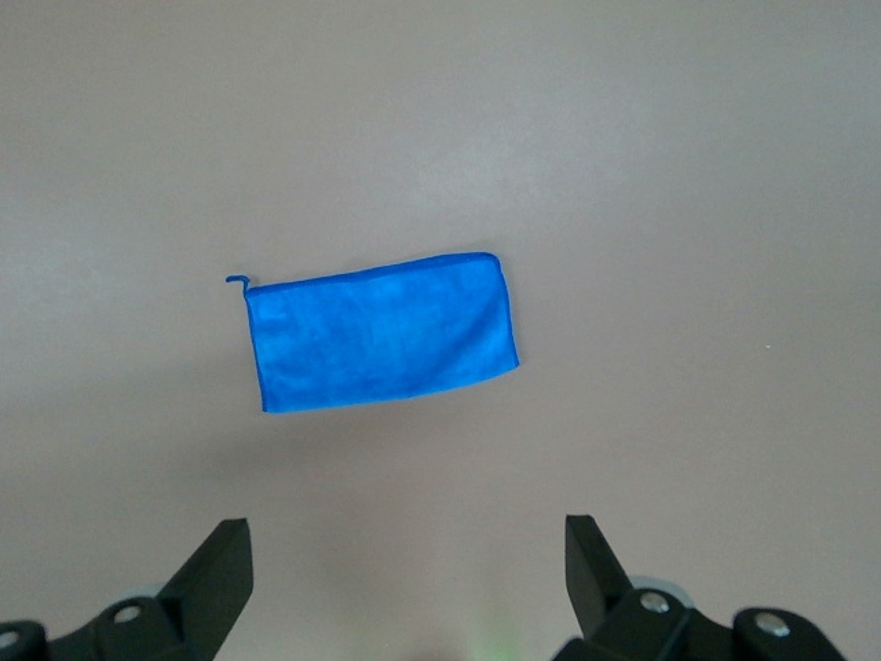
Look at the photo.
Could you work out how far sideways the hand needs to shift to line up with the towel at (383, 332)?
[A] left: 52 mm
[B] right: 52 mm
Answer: A
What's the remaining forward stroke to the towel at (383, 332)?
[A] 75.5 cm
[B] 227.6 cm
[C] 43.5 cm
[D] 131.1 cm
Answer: C
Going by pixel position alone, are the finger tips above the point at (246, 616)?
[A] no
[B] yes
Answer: B
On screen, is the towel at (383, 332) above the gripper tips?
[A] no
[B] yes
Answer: B
